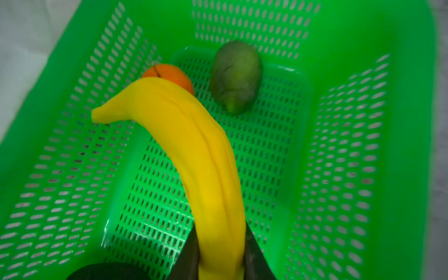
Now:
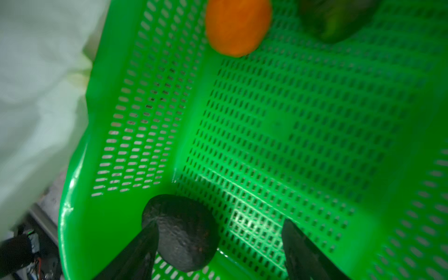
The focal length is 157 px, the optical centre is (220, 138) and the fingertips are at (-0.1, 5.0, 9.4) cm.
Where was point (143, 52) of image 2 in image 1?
[74, 112]
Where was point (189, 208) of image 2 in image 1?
[119, 276]
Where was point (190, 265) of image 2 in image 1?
out of view
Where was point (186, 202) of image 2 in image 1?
[116, 269]
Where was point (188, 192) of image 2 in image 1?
[121, 255]
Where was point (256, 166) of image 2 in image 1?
[190, 213]
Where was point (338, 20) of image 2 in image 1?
[234, 104]
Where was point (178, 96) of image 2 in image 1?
[113, 148]
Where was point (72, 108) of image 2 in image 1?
out of view
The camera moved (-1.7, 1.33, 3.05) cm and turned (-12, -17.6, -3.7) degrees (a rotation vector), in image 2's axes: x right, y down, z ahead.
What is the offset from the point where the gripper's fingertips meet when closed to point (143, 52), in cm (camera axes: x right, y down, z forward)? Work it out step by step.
Same point in image 1: (74, 112)
Lens distortion: small, but non-square pixels can throw off triangulation
Estimated depth: about 13.2 cm
Right of the camera: about -6.5 cm
Down from the camera: about -6.8 cm
Offset = (right, down, depth) - fingertips = (-6.5, -6.8, 13.2) - (-0.1, 5.0, 9.4) = (-6.4, -11.8, 3.8) cm
Is that point where the fingertips would close? no
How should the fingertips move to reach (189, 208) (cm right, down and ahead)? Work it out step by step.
Same point in image 1: (119, 276)
Lens distortion: small
Corrected for the turn = (119, 276) rotated by (12, 17.6, 3.7) degrees = (180, 210)
Shift in x = 180 - 189 = -9 px, too small to triangulate
Estimated depth: about 15.4 cm
Right of the camera: about -3.1 cm
Down from the camera: about 6.4 cm
Offset = (right, down, depth) - fingertips = (-3.1, 6.4, 15.4) - (-0.1, 5.0, 9.4) = (-3.0, 1.4, 6.0) cm
Is that point where the fingertips would close? no
